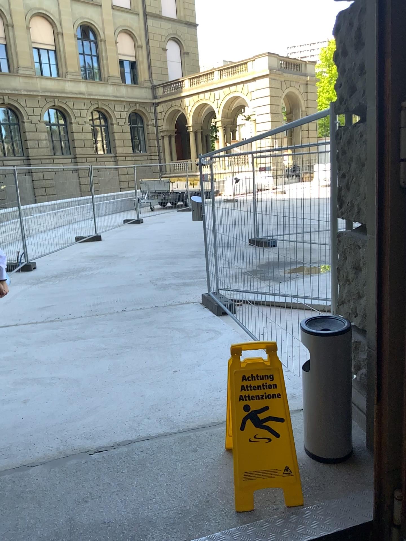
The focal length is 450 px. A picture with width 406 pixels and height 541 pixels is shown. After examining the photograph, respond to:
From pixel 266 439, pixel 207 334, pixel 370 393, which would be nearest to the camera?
pixel 370 393

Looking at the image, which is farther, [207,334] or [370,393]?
[207,334]

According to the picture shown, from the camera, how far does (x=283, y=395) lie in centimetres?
188

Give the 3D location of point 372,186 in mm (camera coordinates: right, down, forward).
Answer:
(563, -260, 1490)

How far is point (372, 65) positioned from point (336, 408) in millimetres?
1386

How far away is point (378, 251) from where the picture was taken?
1422 millimetres

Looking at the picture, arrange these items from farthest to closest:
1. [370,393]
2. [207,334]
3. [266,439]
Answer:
[207,334], [266,439], [370,393]

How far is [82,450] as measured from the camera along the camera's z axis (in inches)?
89.5

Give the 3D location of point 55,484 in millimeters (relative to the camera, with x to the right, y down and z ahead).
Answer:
(-662, 987, 2023)

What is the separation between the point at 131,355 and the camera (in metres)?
3.82

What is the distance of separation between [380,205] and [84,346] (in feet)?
11.2

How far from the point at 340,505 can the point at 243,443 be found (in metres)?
0.44

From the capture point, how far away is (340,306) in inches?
97.0

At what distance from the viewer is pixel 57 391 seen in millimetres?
3119

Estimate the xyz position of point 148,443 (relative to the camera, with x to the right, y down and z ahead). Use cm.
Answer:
(-27, 91, 229)

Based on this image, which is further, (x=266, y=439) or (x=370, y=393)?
(x=266, y=439)

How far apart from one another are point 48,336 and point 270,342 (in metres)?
3.44

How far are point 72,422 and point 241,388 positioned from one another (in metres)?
1.22

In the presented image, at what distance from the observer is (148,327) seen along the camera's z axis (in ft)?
15.6

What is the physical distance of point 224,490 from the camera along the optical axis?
1895 mm

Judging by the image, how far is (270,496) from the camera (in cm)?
184

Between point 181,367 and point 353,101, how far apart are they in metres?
2.23
